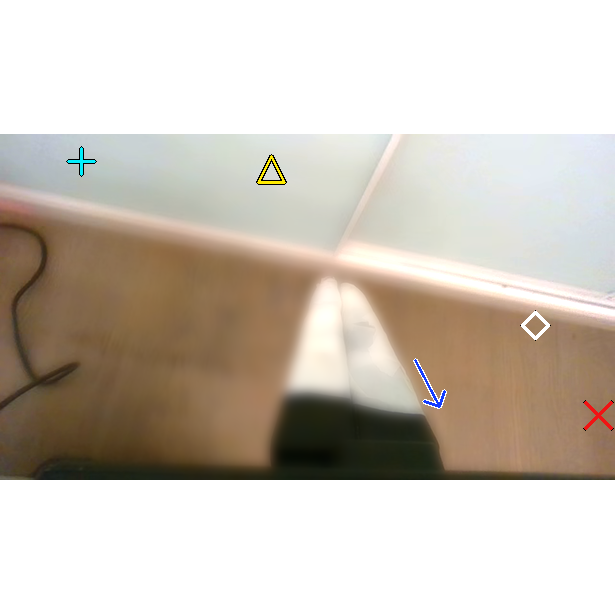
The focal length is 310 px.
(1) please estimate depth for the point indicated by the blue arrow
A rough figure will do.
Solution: Roughly 0.77 metres
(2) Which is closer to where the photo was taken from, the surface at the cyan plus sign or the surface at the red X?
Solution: The surface at the cyan plus sign
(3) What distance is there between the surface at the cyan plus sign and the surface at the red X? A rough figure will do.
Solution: Roughly 1.39 metres
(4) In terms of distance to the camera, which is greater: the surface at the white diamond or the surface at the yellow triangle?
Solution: The surface at the white diamond
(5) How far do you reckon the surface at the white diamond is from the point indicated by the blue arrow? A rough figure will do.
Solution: Roughly 0.41 metres
